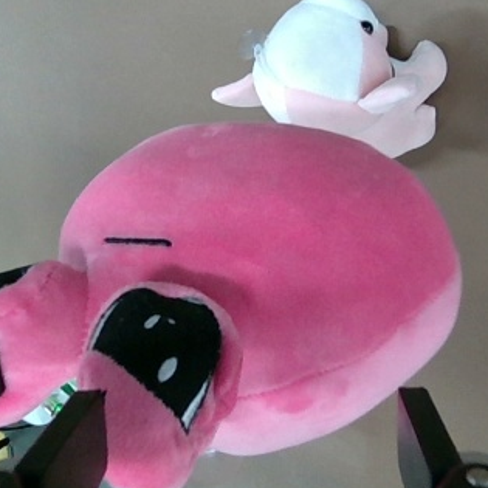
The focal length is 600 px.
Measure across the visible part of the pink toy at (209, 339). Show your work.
Real size ~ 13.5 cm
Edges: (96, 178), (284, 447)
Size in pixels = sqrt((284 - 96)**2 + (447 - 178)**2) = 328 px
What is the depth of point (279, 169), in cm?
23.9
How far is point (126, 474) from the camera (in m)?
0.162
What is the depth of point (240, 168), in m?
0.240
